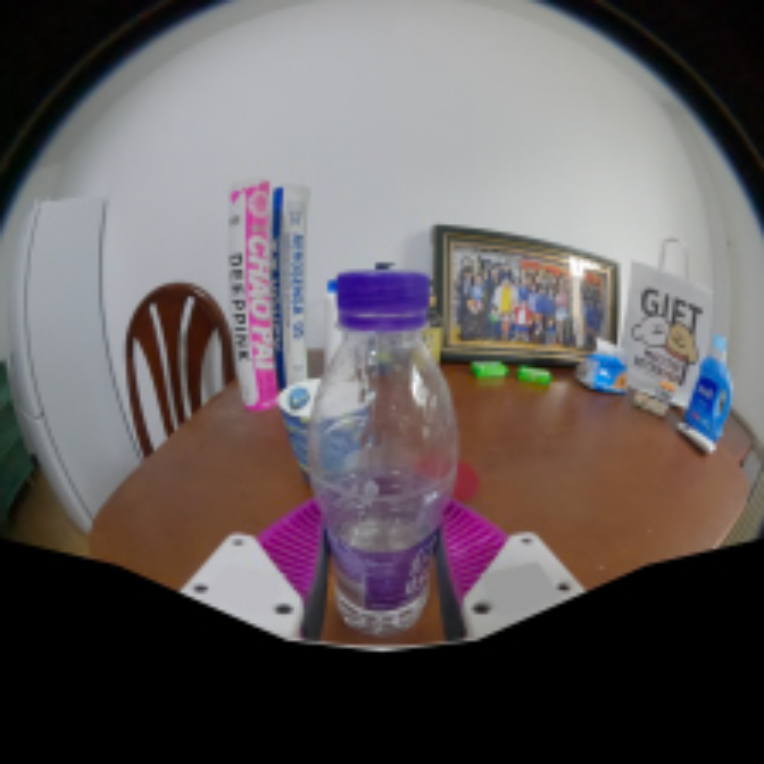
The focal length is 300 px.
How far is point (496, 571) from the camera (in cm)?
7.5
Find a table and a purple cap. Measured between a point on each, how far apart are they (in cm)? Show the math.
Table: at (581, 462), depth ~ 35.2 cm
Purple cap: at (380, 301), depth ~ 8.5 cm
Gap across the image ~ 32.2 cm
Depth gap = 35.2 - 8.5 = 26.7 cm
Distance = sqrt(gap across the image**2 + depth gap**2) = sqrt(32.2**2 + 26.7**2) = 41.8 cm
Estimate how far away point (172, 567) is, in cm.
17.7
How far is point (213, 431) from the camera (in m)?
0.405
